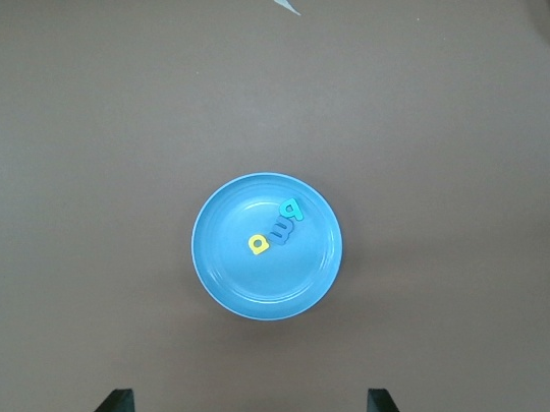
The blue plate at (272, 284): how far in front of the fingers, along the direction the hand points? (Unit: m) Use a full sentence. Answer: The approach-axis offset between the TCP and the blue plate at (272, 284) is 0.378 meters.
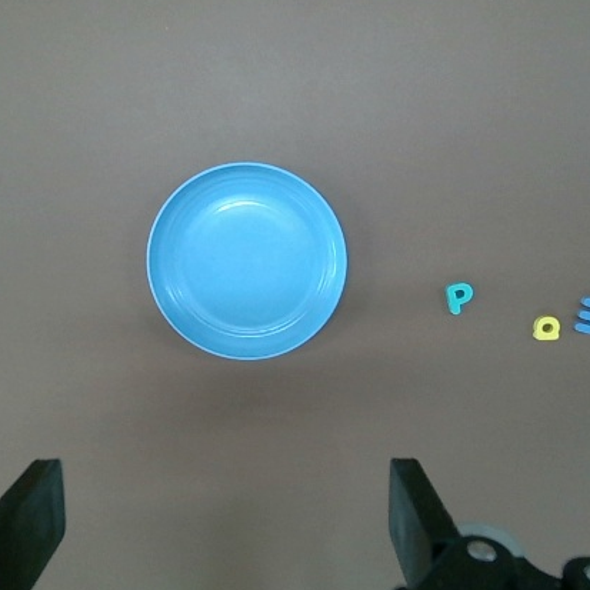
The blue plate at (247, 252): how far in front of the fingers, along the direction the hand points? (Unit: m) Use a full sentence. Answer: The approach-axis offset between the TCP and the blue plate at (247, 252) is 0.404 meters.
